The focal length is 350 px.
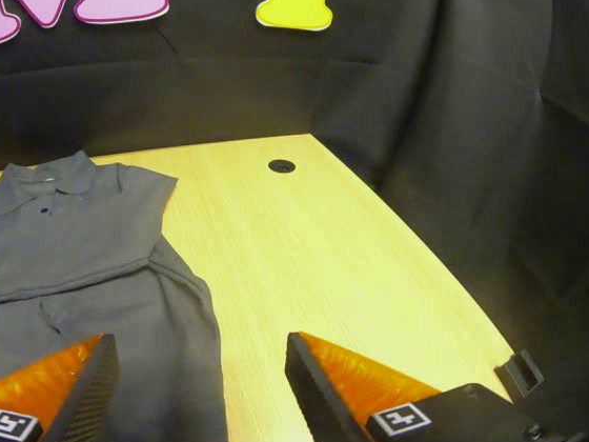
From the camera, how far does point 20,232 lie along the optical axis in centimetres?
39.0

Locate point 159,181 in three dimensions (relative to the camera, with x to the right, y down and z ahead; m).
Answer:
(-0.230, -0.077, 0.542)

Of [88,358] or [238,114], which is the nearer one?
[88,358]

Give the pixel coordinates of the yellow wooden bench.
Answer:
(358, 273)

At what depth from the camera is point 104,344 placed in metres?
0.120

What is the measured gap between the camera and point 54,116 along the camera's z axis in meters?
0.466

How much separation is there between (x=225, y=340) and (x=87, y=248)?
0.750 ft

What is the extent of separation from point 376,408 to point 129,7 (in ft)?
1.857

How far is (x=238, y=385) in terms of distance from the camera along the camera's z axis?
0.302 m

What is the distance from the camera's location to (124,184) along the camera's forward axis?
1.715ft

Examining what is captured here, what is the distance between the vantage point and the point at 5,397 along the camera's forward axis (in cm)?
6.3

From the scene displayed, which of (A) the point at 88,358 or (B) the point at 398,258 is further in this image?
(B) the point at 398,258

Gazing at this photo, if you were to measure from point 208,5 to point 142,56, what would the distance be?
14.8cm

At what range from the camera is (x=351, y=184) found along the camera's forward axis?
0.646 m

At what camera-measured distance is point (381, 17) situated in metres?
0.568

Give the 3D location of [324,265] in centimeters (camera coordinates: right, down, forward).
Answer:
(4.3, 6.9, 46.2)

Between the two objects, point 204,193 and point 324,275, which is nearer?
point 324,275

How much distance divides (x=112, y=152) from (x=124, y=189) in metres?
0.165
